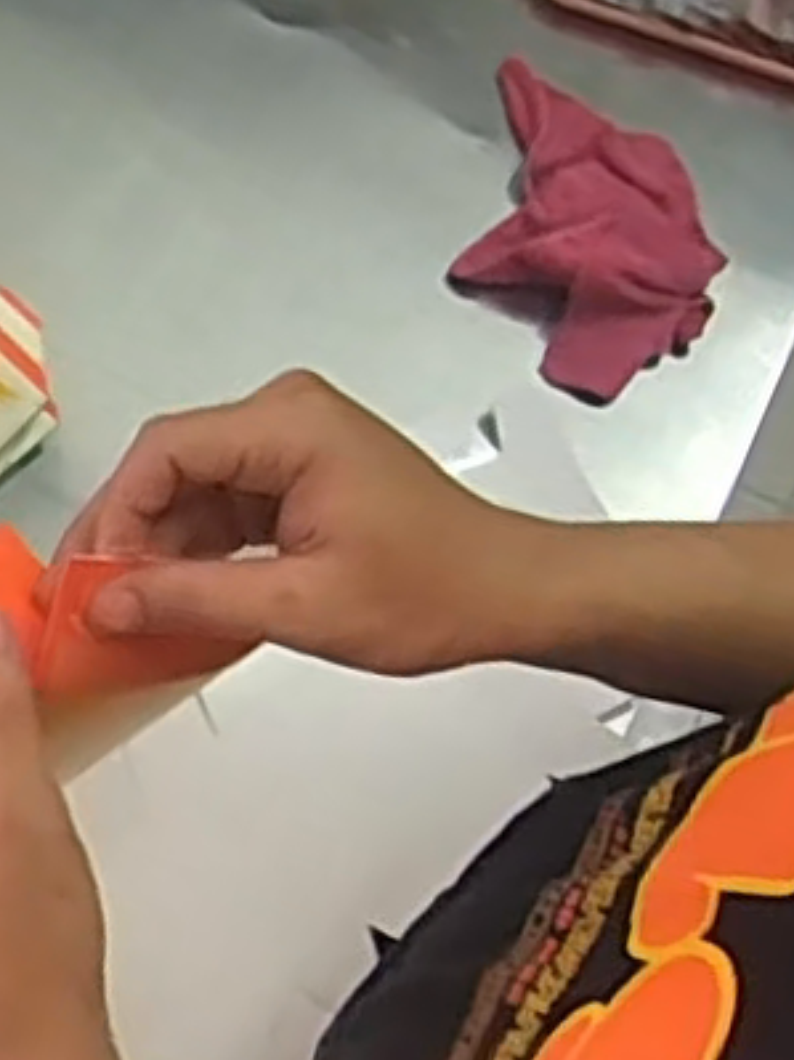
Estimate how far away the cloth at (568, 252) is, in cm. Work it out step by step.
Edges: (511, 58), (604, 406)
Physical size ≈ 20.8 cm
Size in pixels = √((604 - 511)² + (406 - 58)²) = 360 px
Focal length ≈ 1530 px
Distance = focal length · physical size / size in pixels = 1530 · 20.8 / 360 = 88.4 cm
